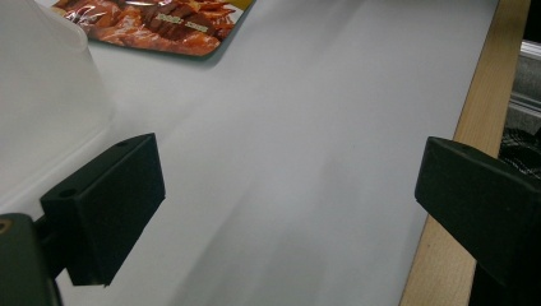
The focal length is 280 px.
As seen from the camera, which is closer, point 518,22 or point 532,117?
point 518,22

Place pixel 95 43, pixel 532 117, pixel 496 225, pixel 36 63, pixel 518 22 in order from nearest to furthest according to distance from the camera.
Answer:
pixel 496 225 → pixel 36 63 → pixel 95 43 → pixel 518 22 → pixel 532 117

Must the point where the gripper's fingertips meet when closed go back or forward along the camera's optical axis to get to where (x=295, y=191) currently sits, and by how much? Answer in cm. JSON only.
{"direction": "forward", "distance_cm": 3.4}

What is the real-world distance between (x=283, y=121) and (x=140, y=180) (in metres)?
0.106

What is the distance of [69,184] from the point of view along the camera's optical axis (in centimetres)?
6.5

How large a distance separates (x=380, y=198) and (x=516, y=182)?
85mm

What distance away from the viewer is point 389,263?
0.126 meters

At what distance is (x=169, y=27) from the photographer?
8.51 inches

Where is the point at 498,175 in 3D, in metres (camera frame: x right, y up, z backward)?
(0.055, -0.006, -0.066)

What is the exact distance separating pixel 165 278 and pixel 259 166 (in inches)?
2.81

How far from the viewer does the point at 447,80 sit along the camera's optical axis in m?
0.198

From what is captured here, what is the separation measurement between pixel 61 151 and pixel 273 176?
0.117 m

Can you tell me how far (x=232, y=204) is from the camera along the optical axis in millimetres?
142

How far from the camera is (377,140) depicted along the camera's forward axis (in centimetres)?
16.7

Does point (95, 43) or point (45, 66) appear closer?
point (45, 66)

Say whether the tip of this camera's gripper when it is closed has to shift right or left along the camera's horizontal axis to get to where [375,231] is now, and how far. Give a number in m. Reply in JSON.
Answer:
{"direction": "right", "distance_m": 0.042}

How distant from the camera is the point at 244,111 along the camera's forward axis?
0.178m

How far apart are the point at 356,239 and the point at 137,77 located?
0.581ft

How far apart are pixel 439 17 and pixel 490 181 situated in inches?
9.31

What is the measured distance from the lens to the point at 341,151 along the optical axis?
6.39 inches

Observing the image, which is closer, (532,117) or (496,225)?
(496,225)

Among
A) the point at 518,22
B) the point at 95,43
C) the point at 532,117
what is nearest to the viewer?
the point at 95,43

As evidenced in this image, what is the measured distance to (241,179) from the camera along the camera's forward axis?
0.494ft

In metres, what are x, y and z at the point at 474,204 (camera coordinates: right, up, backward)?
(0.054, -0.014, -0.073)

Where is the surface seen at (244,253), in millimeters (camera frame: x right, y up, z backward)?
(-12, -47, -128)

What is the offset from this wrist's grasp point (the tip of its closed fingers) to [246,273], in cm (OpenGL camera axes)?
(-2.1, -4.7, -1.0)

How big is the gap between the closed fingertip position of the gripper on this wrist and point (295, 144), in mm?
53
